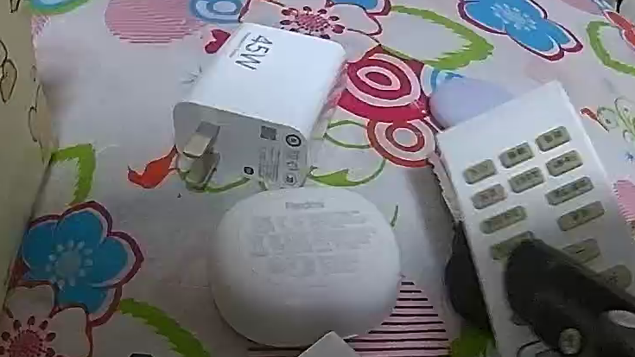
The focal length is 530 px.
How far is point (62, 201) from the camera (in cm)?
16.6
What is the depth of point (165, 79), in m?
0.21
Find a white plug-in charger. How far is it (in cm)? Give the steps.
Location: (254, 115)
Edge pixels: (186, 98), (322, 126)
Apparent size = √((322 − 186)² + (126 − 98)²) = 139 px
Real size ≈ 4.5 cm
Distance from the camera = focal length × real size ÷ apparent size = 530 × 4.5 ÷ 139 = 17.2 cm
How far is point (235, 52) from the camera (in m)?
0.18
